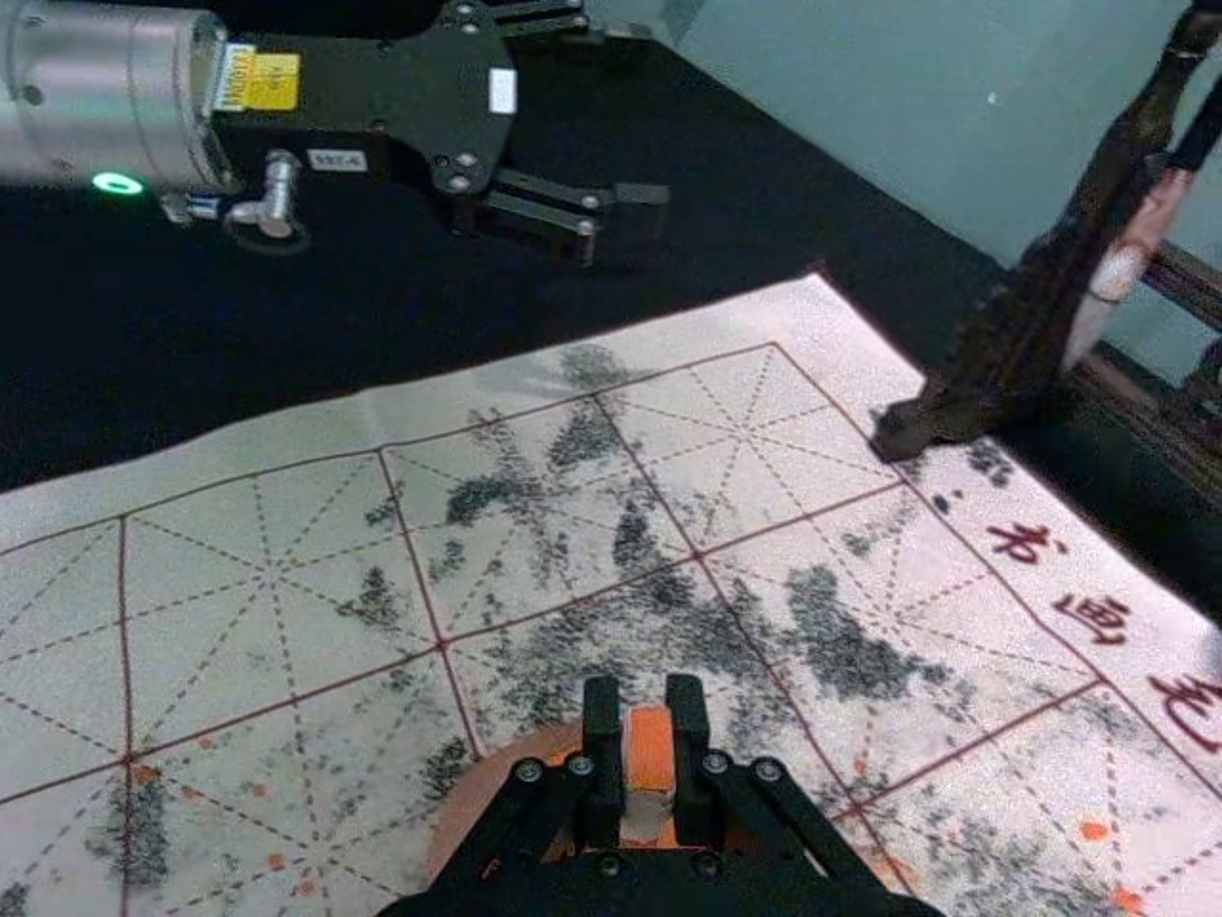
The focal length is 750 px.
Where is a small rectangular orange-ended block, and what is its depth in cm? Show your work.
Location: (650, 747)
Edge pixels: (646, 705), (650, 793)
Apparent size = sqrt((650 - 646)^2 + (793 - 705)^2) = 88 px
Physical size: about 1.7 cm
Distance = focal length * physical size / apparent size = 750 * 1.7 / 88 = 14.5 cm
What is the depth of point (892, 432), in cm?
30.8
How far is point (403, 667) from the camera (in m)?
0.250
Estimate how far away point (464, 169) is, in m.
0.237
